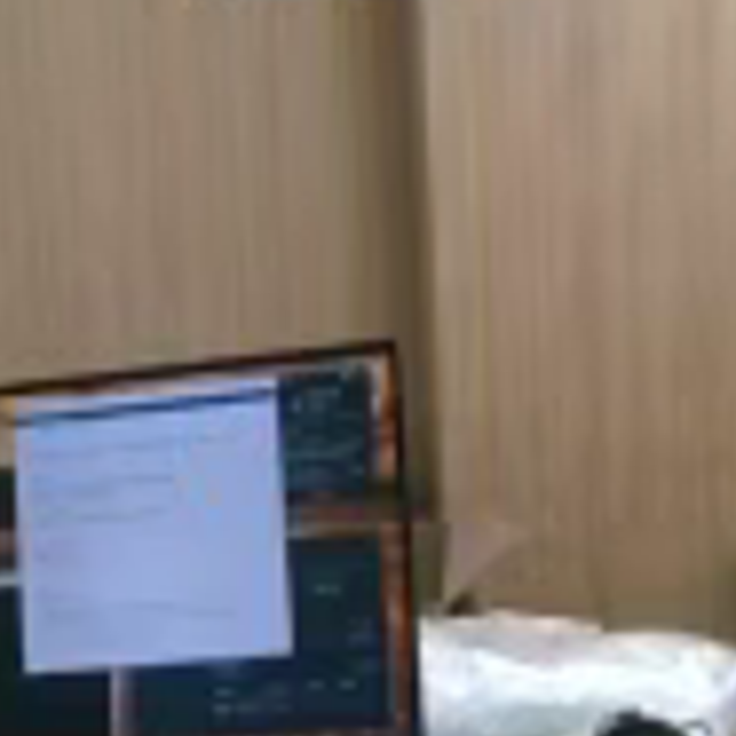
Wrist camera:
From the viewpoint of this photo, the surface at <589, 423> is 8.5 feet away.
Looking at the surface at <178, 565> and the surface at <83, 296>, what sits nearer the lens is the surface at <178, 565>.
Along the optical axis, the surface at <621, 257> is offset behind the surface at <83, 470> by 5.1 feet.
